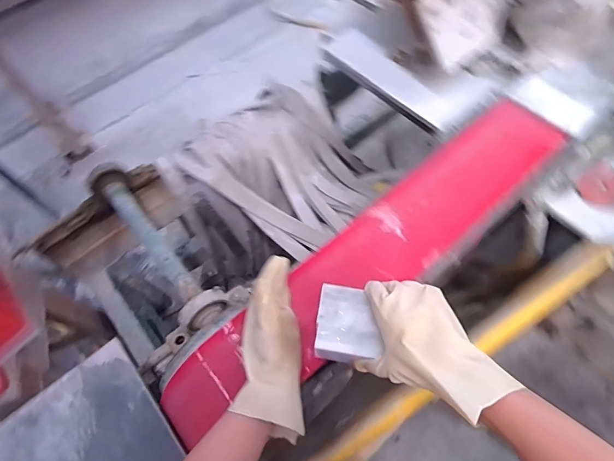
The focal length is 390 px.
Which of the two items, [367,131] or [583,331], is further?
[367,131]

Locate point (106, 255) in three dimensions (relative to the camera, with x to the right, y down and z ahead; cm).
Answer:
(-52.8, 6.7, 103.2)

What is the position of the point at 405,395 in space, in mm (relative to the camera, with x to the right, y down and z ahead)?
(147, 247, 586)

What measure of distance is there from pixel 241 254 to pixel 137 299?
13.50 inches

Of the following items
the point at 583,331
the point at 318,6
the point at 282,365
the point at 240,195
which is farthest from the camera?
the point at 318,6

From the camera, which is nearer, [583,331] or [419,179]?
[419,179]

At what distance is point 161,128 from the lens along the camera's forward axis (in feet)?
6.14

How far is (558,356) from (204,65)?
77.74 inches

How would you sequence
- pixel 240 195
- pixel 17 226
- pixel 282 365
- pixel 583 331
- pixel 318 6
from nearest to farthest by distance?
1. pixel 282 365
2. pixel 583 331
3. pixel 240 195
4. pixel 17 226
5. pixel 318 6

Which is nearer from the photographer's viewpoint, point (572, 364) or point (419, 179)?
point (419, 179)

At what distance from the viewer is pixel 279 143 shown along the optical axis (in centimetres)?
107.8

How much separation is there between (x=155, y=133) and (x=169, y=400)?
1.54m

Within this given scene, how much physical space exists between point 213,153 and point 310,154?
26.3 cm

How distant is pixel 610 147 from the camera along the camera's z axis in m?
0.75

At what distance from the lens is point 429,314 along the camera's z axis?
16.35 inches

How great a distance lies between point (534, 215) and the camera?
716 millimetres

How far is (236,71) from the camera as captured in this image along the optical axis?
2038mm

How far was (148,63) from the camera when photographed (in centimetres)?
211.0

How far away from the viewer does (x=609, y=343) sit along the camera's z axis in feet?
2.35

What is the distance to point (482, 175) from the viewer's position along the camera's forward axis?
65.7 cm

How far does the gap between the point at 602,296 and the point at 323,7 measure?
82.87 inches

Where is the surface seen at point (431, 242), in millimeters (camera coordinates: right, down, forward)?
(199, 20, 626)

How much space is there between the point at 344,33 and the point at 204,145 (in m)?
0.49
